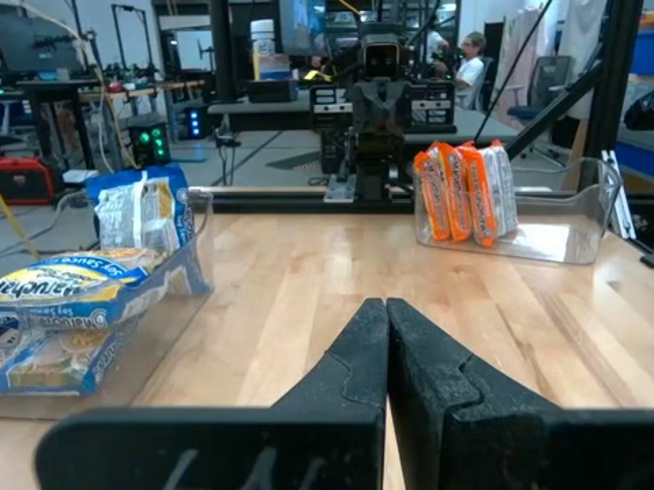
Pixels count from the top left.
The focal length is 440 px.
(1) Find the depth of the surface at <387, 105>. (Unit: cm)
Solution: Somewhere near 51.8 centimetres.
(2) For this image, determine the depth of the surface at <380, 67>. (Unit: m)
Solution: The depth is 0.559 metres.
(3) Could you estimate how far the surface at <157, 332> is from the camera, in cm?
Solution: Roughly 42.7 centimetres from the viewpoint.
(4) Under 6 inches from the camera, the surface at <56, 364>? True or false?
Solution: False.
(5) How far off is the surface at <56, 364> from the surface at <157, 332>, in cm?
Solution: It's about 10.4 centimetres.
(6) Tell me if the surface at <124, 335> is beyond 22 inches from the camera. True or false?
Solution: False.
